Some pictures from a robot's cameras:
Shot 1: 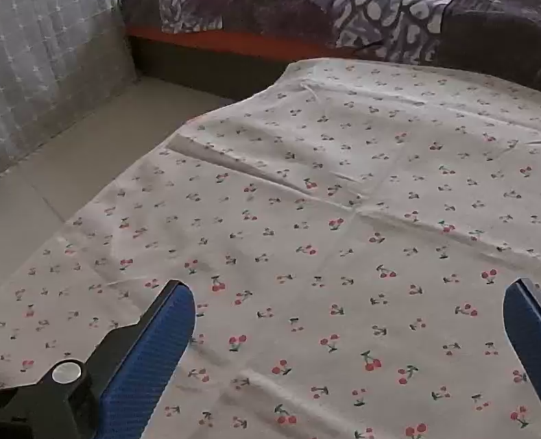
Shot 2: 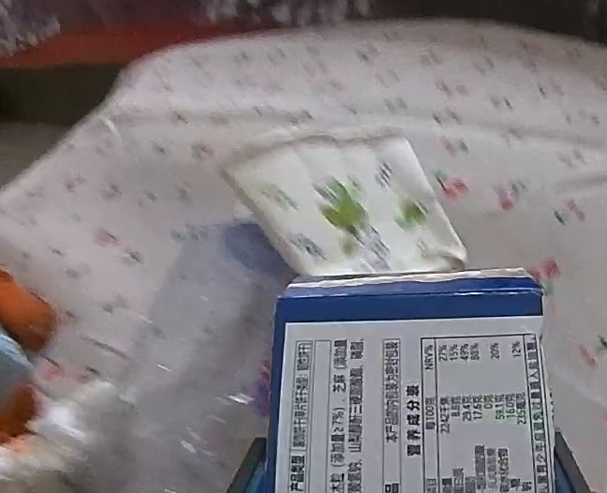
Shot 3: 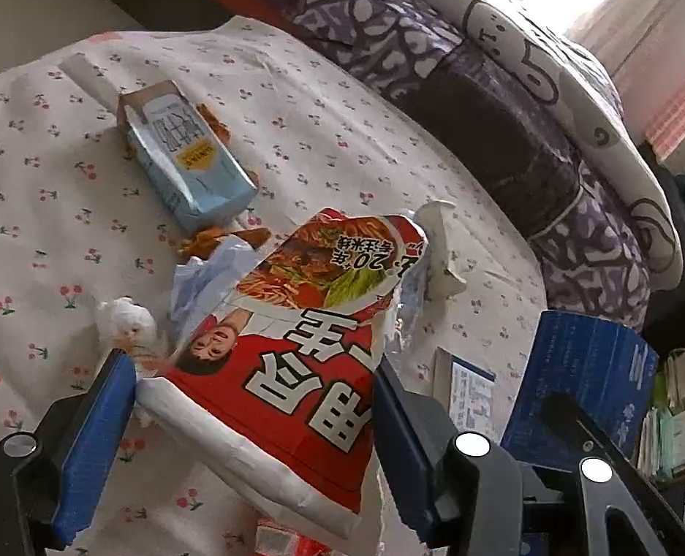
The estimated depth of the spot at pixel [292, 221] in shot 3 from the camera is 362 millimeters.
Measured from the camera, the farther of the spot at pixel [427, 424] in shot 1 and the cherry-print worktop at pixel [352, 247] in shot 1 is the cherry-print worktop at pixel [352, 247] in shot 1.
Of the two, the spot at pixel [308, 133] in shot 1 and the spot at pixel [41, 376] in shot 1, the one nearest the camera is the spot at pixel [41, 376] in shot 1.
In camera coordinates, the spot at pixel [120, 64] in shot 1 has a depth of 1390 millimeters.
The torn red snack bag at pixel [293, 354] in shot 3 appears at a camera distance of 111 millimeters.
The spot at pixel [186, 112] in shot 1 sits 1240 millimeters from the camera.
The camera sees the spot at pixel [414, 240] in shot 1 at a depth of 374 millimeters.
